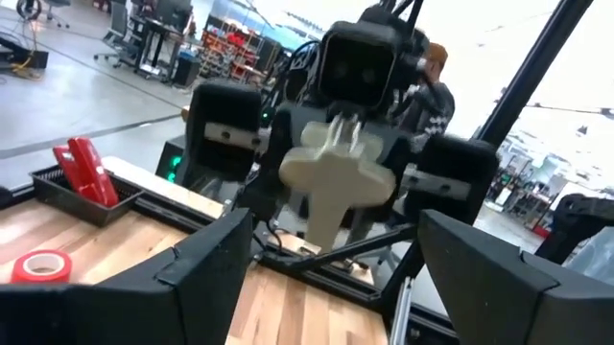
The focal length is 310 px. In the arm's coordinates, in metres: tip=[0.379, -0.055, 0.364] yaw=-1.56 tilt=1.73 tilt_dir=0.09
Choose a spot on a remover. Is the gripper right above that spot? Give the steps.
Remover: at (336, 177)
Going straight down, the gripper lands at: (337, 229)
Gap right in the picture: about -0.008 m
Gap up in the picture: about 0.006 m
Picture right, in the arm's axes = (cos(yaw), sin(yaw)) = (cos(-1.56), sin(-1.56)) = (0.011, -1.000)
Picture up, in the arm's axes = (-sin(yaw), cos(yaw)) = (1.000, 0.011)
Move = gap right * picture right + gap up * picture up = -0.008 * (0.011, -1.000) + 0.006 * (1.000, 0.011) = (0.006, 0.008) m
New position = tip + move = (0.379, -0.055) + (0.006, 0.008) = (0.385, -0.047) m
Distance to move = sqrt(0.006^2 + 0.008^2) = 0.010 m
Lined up (within 0.02 m)? 0.010 < 0.02, so yes
